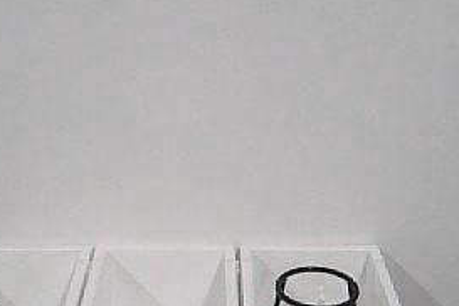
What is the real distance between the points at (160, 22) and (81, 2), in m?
0.079
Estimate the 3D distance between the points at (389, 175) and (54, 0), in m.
0.387
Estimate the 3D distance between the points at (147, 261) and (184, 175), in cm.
10.6
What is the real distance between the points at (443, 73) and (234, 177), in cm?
23.8
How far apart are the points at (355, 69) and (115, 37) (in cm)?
24.3
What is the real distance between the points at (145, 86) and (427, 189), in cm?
32.0
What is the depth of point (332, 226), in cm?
90.6
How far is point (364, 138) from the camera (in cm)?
86.4
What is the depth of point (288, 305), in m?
0.925
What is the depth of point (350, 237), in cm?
91.2
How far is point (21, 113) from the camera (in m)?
0.850
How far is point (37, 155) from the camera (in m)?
0.870
